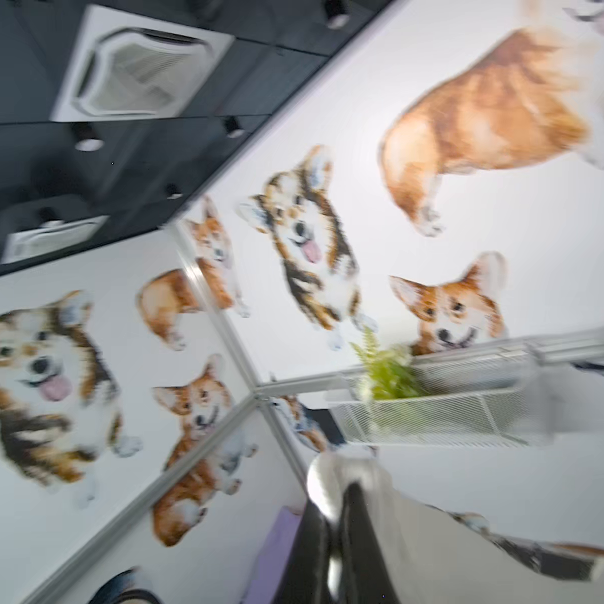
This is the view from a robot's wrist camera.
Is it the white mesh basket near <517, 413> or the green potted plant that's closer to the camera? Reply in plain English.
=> That's the white mesh basket.
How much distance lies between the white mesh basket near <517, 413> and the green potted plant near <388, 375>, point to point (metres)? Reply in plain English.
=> 0.21 m or so.
